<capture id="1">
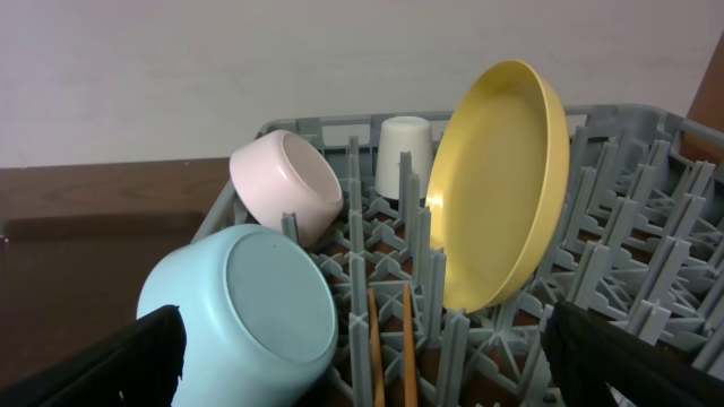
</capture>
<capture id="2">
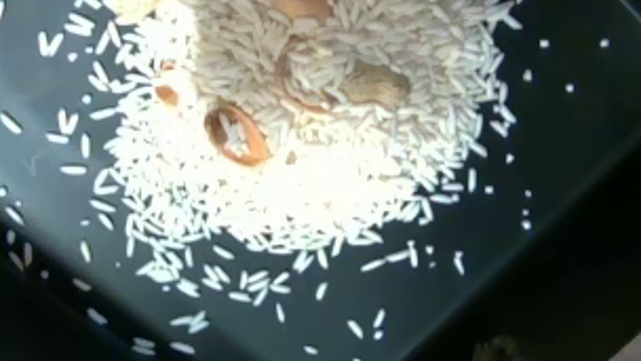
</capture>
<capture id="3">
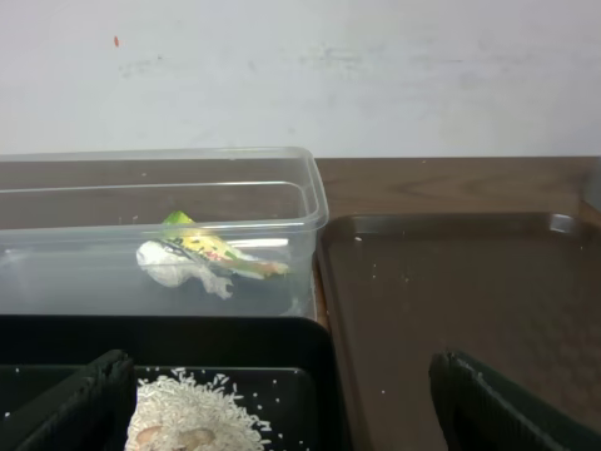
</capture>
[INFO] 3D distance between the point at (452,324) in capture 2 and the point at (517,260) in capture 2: 1 inch.
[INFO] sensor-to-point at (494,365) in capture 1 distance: 10 inches.
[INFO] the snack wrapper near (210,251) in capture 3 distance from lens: 11 inches.
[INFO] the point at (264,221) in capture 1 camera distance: 12 inches.
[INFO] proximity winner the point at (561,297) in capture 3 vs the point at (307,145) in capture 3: The point at (561,297) in capture 3.
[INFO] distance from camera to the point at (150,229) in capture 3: 10 inches.
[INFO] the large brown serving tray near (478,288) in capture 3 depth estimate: 14 inches.
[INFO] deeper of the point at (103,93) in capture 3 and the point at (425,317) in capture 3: The point at (103,93) in capture 3.
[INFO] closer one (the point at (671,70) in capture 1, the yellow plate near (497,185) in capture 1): The yellow plate near (497,185) in capture 1.
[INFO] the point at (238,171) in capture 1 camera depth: 13 inches.
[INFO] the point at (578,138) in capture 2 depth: 8 inches.
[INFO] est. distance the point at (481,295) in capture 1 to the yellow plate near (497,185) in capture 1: 4 inches.
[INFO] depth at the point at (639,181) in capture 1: 14 inches.
